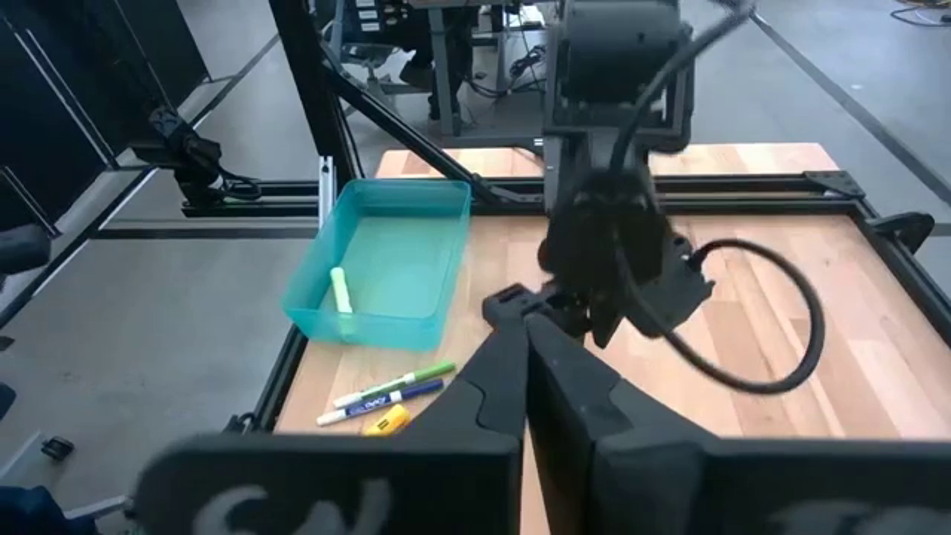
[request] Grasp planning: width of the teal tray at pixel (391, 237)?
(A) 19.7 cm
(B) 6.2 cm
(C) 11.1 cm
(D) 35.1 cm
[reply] A
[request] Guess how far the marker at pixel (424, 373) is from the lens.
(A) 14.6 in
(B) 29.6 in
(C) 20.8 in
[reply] C
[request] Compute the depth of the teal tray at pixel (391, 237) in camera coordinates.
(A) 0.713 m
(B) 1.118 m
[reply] A
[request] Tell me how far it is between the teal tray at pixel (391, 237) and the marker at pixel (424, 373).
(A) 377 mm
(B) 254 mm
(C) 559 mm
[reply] B
